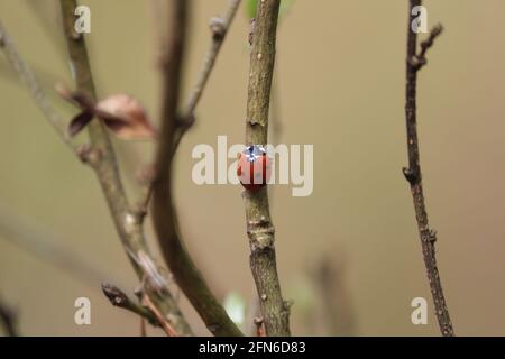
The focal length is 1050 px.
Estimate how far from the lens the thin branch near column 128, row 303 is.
Approximately 16.8 cm.
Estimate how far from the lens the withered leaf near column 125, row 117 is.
Approximately 14.6 cm.
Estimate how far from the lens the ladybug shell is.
Approximately 16.3 cm.
